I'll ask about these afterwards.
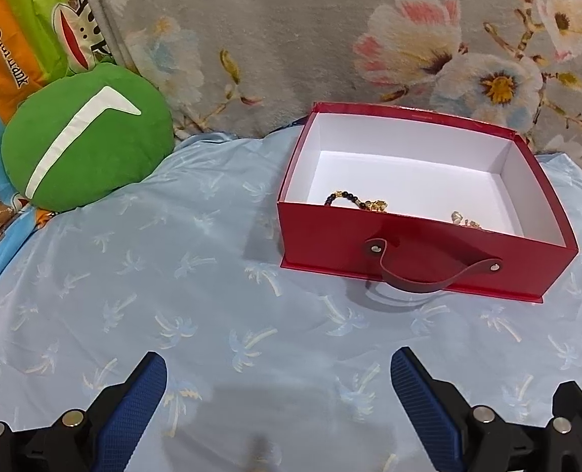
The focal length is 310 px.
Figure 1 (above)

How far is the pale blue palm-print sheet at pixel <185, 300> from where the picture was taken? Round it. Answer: 32 cm
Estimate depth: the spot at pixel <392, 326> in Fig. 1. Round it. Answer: 28 cm
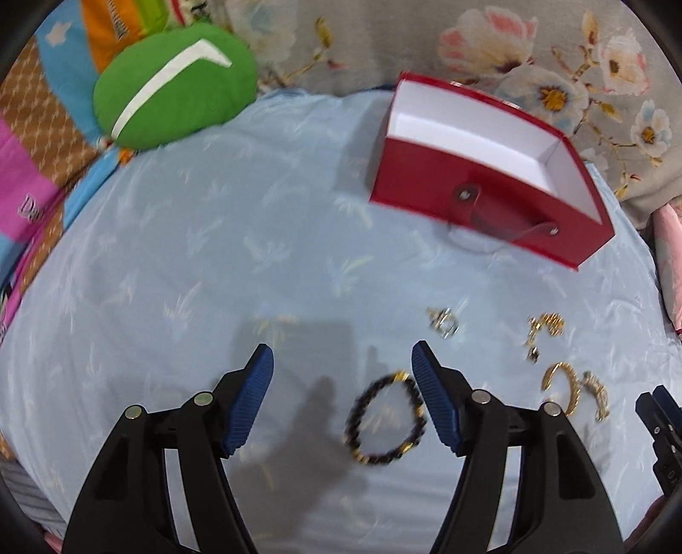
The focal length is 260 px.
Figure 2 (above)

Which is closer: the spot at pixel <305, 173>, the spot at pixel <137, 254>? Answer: The spot at pixel <137, 254>
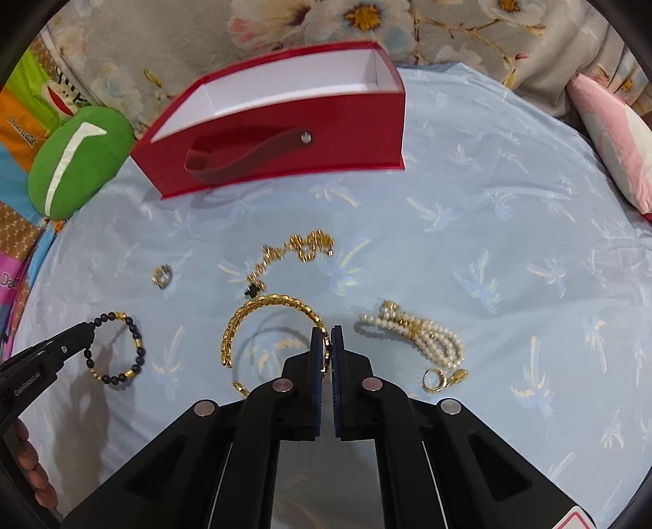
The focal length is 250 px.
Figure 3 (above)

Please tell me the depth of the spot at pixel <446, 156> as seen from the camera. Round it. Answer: 26 cm
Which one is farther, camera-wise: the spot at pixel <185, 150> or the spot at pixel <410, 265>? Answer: The spot at pixel <185, 150>
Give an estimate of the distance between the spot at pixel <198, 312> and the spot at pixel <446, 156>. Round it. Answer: 31 cm
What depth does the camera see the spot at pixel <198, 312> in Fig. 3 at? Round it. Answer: 18 cm
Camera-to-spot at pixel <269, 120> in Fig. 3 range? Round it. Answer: 20 cm
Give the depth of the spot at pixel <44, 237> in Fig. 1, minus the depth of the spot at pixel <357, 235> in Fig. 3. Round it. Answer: 22 cm
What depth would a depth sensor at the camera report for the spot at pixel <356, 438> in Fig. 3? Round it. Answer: 7 cm
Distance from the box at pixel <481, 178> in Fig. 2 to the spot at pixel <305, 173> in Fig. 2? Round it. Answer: 21 cm
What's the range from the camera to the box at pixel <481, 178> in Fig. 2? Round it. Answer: 23 cm
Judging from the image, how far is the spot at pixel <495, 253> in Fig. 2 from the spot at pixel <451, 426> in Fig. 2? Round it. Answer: 26 cm
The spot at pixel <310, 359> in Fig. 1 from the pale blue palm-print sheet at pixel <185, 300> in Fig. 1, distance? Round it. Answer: 15 cm
